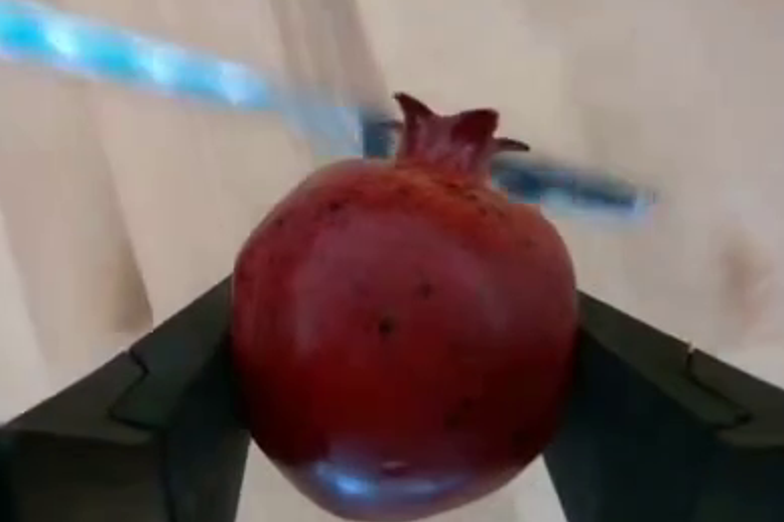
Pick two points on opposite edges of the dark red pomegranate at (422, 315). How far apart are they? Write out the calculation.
True size ≈ 4.5 cm
Endpoints: (269, 457), (539, 208)
Size in pixels = √((539 − 269)² + (457 − 208)²) = 367 px
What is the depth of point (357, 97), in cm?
18.8
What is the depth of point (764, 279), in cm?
16.1
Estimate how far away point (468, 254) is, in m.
0.072
